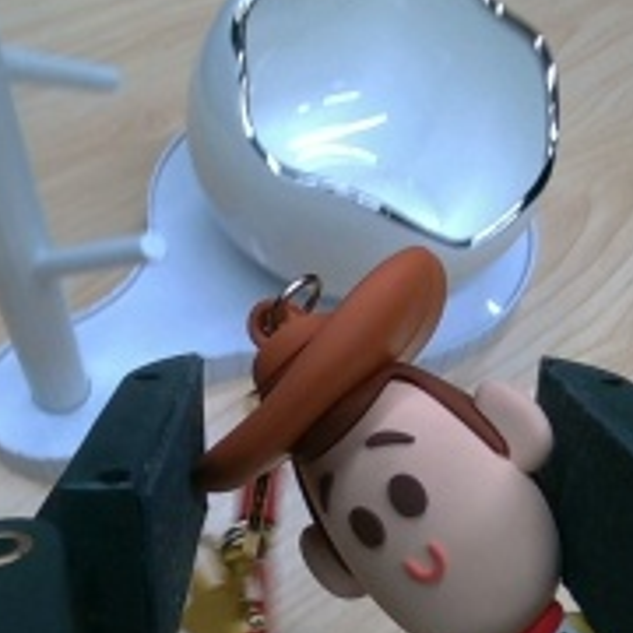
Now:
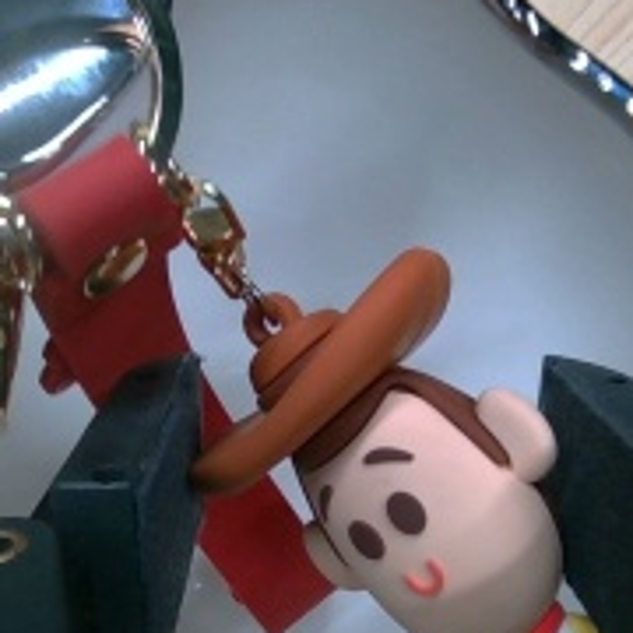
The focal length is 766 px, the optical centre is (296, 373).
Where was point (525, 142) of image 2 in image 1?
[486, 51]
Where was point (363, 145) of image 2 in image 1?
[418, 64]
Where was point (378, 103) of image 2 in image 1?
[426, 41]
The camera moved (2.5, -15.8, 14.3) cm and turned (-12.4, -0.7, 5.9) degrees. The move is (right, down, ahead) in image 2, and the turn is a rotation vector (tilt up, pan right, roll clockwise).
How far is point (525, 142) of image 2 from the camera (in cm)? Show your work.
In image 1: (486, 51)
Lens distortion: small
With the camera's turn undone = (486, 51) rotated by (12.4, 0.7, -5.9) degrees = (474, -191)
Shift in y = -191 - 142 = -333 px
Pixels from centre = -191 - 373 = -564 px
Depth = (focal length · move down - pixels from centre · move ahead) / shift = (766 · (-15.8) - (-564) · 14.3) / (-333) = (-12102.8 - (-8065.2)) / (-333) = -4037.6 / (-333) = 12.1 cm
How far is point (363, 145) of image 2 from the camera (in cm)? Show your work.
In image 1: (418, 64)
Lens distortion: small
With the camera's turn undone = (418, 64) rotated by (12.4, 0.7, -5.9) degrees = (398, -165)
Shift in y = -165 - 145 = -310 px
Pixels from centre = -165 - 373 = -538 px
Depth = (focal length · move down - pixels from centre · move ahead) / shift = (766 · (-15.8) - (-538) · 14.3) / (-310) = (-12102.8 - (-7693.4)) / (-310) = -4409.4 / (-310) = 14.2 cm
